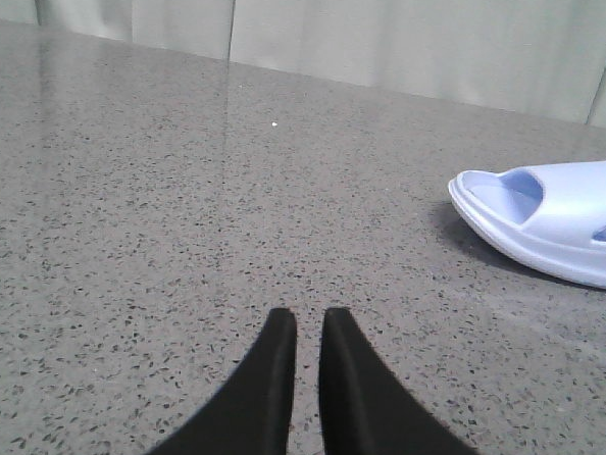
In terms of distance from the camera, by what margin does the surface at <382, 20> exceed the surface at <290, 261>? 307 mm
Tell me how far it is between the surface at <69, 100> and the surface at <376, 233>. 288 mm
Depth estimate for the surface at <69, 100>, please. 421 mm
Which of these is closer to the viewer: the surface at <295, 44> or the surface at <376, 233>? The surface at <376, 233>
